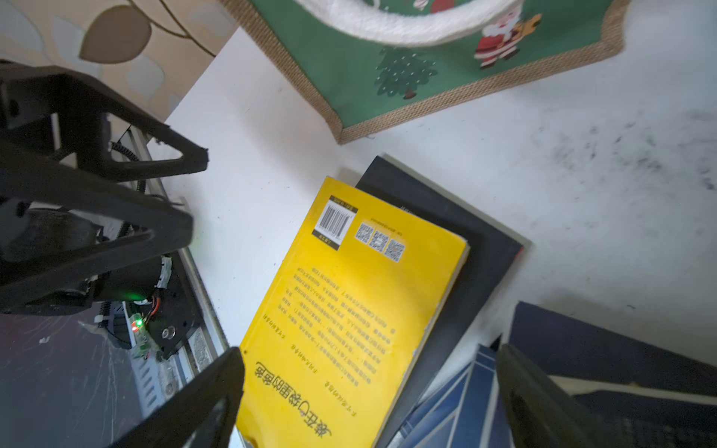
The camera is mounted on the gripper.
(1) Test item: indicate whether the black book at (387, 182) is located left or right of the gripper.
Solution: right
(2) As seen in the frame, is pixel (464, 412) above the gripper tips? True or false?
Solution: False
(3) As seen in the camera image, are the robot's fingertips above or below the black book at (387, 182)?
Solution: Below
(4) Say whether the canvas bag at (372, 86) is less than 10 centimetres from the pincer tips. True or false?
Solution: False
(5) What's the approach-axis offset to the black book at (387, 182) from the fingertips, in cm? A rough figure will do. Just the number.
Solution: 16
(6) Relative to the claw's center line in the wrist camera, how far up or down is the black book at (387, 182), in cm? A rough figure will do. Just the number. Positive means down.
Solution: -1
